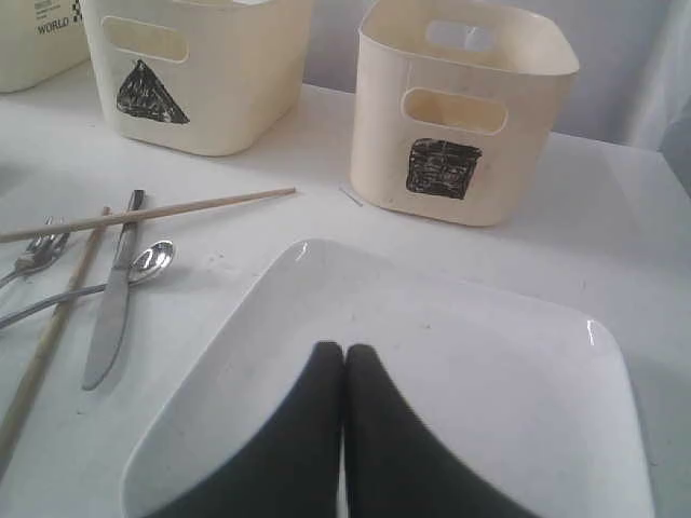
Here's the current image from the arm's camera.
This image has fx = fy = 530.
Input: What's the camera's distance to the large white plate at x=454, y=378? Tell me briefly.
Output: About 0.332 meters.
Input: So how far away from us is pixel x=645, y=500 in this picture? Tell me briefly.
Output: Roughly 0.266 meters from the viewpoint.
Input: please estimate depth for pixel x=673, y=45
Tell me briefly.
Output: Maybe 0.669 meters.
